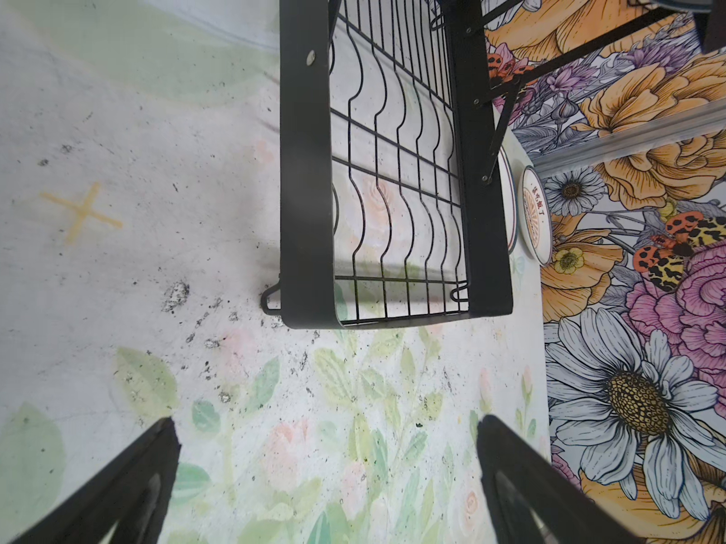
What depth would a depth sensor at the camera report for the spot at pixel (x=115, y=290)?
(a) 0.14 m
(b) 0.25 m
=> a
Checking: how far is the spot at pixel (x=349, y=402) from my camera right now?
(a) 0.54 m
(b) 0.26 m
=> b
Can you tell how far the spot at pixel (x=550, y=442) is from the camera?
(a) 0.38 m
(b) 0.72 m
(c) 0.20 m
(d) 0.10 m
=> b
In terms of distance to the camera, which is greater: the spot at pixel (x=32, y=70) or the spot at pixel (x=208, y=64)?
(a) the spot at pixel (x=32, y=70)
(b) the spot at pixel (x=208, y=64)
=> b
